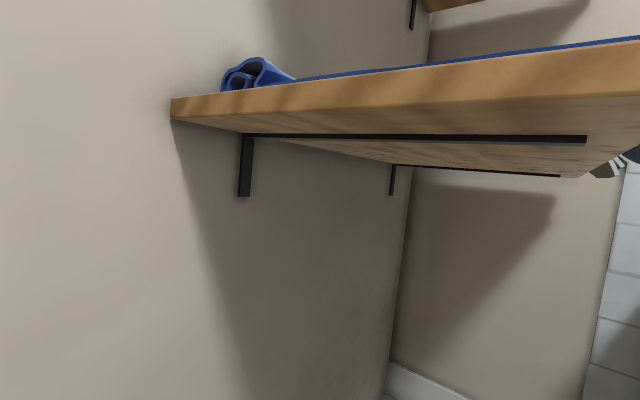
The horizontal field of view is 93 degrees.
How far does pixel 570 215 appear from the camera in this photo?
2.171ft

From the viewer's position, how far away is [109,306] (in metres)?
0.288

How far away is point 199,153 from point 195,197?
5.0 cm

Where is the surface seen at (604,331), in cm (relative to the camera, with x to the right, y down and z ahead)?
(58.5, 27.0, 62.6)

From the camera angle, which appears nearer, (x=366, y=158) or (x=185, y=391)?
(x=185, y=391)

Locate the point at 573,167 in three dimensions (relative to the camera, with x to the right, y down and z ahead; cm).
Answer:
(33.2, -4.3, 39.9)

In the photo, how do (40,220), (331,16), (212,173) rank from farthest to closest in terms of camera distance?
(331,16) → (212,173) → (40,220)

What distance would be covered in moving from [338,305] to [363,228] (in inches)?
6.79

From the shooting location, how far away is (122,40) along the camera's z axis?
268 mm

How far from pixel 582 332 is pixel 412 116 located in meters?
0.768

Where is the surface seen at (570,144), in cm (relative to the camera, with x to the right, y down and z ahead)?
(16.2, -3.6, 19.6)

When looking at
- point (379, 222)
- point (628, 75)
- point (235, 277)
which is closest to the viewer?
point (628, 75)

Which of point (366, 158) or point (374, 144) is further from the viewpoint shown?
point (366, 158)

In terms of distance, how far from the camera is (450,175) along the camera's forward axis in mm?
808

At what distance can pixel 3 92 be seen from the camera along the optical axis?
0.706 ft

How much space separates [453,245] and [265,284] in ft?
1.838

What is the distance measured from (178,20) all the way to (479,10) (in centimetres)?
76.7

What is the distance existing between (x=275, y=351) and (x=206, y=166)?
1.058ft

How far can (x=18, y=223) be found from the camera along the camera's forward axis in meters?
0.230

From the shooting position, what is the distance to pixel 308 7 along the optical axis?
44.6cm

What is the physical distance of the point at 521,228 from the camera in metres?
0.715

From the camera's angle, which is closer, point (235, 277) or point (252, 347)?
point (235, 277)

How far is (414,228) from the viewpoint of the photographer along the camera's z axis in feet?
2.848
